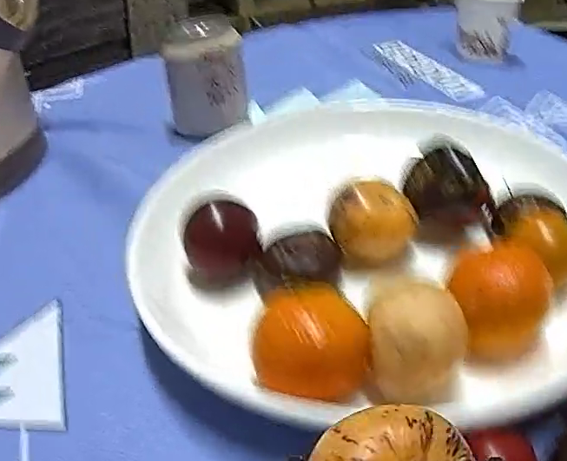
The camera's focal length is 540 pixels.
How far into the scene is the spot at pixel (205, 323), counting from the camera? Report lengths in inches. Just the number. 9.5
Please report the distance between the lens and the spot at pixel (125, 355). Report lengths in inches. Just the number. 9.8
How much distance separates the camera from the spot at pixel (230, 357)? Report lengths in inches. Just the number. 8.8
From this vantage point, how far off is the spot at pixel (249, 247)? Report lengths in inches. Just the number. 10.0
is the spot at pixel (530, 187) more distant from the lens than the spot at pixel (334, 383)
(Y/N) Y
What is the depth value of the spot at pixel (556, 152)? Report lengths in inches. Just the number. 11.7
